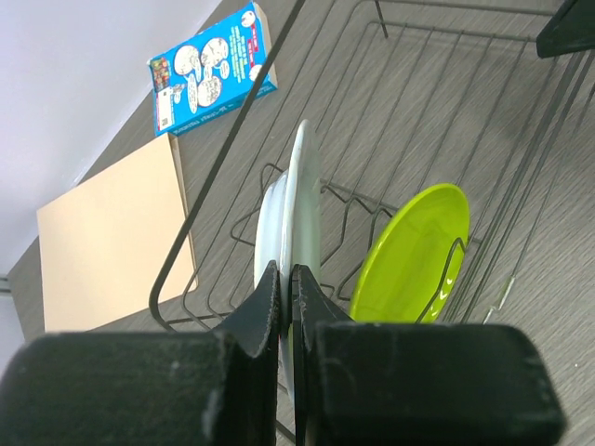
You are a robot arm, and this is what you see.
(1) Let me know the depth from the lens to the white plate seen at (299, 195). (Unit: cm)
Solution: It's roughly 16.3 cm from the lens.
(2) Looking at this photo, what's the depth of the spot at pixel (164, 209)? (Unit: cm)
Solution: The depth is 50.5 cm.
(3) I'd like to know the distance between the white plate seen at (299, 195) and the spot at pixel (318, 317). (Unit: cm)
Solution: About 8.2 cm.
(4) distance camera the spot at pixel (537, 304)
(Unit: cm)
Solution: Its depth is about 29.7 cm.
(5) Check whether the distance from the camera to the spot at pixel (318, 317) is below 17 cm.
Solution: Yes.
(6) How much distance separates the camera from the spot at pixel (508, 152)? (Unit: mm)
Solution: Close to 335 mm.
